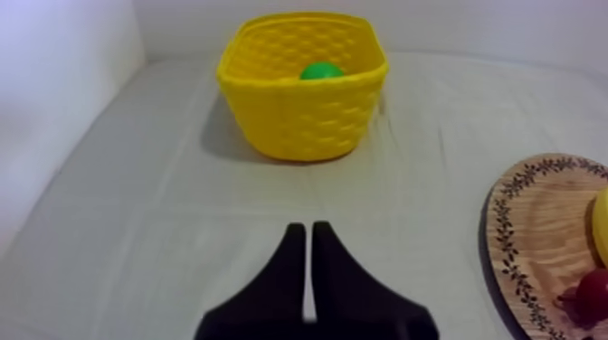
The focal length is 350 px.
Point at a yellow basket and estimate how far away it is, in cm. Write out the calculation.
Pixel: (302, 117)
Opposite edges: (221, 86), (381, 86)
Size in the image = 381 - 221 = 160 px
Actual size ≈ 17.7 cm
Depth = focal length × actual size / size in the image = 350 × 17.7 / 160 = 38.7 cm
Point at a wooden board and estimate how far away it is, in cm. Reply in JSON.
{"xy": [541, 250], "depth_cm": 30.5}
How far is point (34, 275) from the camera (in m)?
0.326
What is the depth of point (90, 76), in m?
0.537
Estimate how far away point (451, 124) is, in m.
0.481
